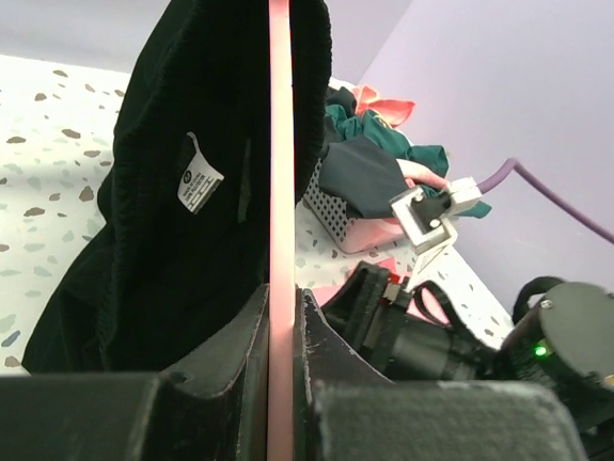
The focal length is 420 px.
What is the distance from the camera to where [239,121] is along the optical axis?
0.21 metres

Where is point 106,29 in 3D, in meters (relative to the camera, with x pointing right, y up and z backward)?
(-0.299, 0.300, -0.614)

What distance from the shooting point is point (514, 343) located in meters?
0.21

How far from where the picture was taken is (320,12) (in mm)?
175

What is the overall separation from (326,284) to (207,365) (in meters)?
0.48

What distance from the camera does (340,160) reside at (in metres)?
0.53

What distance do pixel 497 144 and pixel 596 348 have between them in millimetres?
691

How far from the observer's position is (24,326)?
34.4cm

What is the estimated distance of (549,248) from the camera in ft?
2.44

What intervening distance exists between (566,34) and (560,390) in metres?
0.73

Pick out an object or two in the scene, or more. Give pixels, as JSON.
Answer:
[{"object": "thin pink plastic hanger", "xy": [279, 130]}]

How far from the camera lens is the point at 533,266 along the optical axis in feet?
2.51

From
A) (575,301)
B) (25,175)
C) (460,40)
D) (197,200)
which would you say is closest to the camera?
(575,301)

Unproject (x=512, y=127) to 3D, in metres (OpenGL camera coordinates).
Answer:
(0.384, 0.193, -0.771)

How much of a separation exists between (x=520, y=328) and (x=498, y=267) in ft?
2.18

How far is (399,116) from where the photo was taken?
2.439 ft

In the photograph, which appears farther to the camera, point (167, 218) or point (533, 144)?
point (533, 144)

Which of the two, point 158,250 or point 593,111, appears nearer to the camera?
point 158,250
